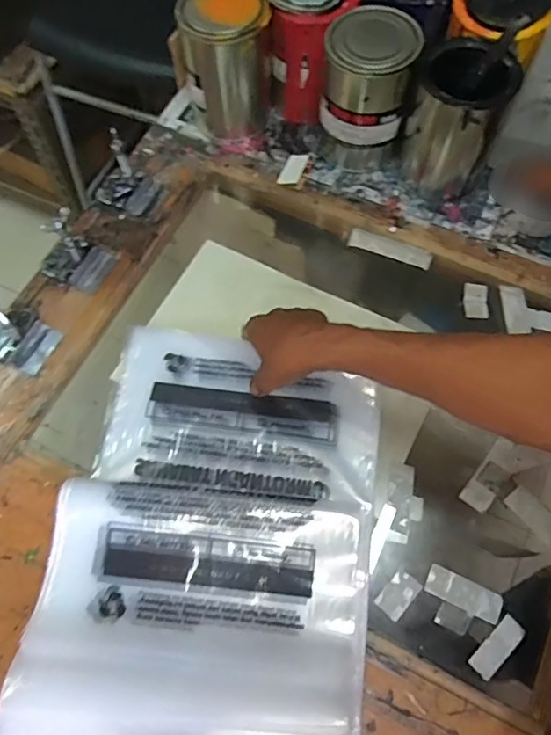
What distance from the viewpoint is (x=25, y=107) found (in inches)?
45.53

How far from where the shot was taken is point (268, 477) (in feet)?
1.81

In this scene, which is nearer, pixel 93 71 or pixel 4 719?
pixel 4 719

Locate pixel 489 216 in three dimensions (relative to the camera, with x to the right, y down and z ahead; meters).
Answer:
(0.267, -0.188, 0.685)

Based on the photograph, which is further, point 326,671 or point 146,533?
point 146,533

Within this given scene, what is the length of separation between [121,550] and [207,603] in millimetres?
96

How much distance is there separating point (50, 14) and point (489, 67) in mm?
1048

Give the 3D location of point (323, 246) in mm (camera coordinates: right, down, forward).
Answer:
(73, -182, 828)

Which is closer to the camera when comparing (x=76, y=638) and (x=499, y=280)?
(x=76, y=638)

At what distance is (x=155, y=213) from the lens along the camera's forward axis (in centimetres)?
70.4

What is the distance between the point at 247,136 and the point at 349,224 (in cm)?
19.1

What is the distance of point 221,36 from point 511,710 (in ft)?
2.41

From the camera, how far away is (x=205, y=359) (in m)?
0.60

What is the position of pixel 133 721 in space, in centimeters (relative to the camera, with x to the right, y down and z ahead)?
(-11.4, 28.2, 42.5)

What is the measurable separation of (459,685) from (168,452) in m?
0.35

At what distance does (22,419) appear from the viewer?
0.58m

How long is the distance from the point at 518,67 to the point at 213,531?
0.59 m

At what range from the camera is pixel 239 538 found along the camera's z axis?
0.51 m

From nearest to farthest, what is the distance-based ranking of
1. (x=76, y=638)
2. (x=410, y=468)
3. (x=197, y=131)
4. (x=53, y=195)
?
1. (x=76, y=638)
2. (x=410, y=468)
3. (x=197, y=131)
4. (x=53, y=195)

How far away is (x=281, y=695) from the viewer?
439 mm

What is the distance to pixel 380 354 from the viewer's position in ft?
1.39

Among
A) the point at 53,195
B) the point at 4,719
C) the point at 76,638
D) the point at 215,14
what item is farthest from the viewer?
the point at 53,195

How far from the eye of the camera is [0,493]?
55.1 cm
